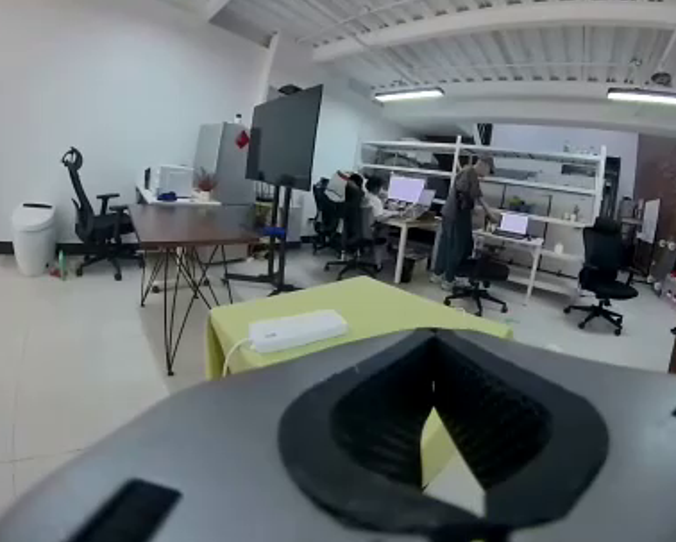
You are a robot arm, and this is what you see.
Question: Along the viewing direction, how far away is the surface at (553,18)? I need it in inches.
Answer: 39.7 in

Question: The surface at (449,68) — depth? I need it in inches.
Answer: 108.7 in

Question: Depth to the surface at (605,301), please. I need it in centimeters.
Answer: 193.0 cm

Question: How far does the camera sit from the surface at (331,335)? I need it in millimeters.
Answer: 661 mm

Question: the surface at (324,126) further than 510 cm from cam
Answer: no

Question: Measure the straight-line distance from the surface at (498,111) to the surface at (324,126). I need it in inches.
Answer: 105.5 in

